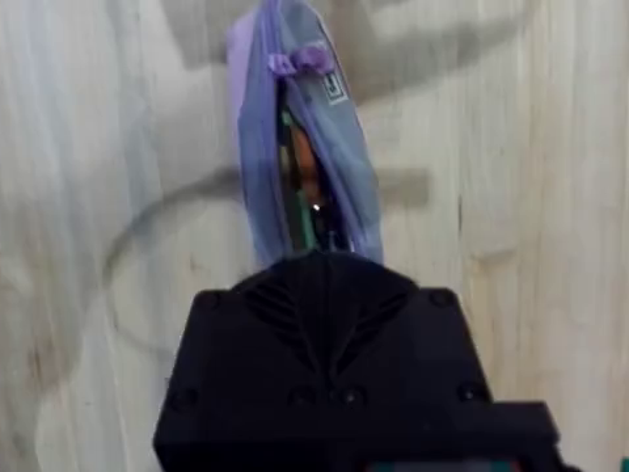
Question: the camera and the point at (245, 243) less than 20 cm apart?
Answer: nope

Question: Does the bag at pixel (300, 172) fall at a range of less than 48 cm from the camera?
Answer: yep

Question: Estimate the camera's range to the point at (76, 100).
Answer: ~34.0 cm

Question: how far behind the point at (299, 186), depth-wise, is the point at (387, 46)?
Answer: ~6.4 cm

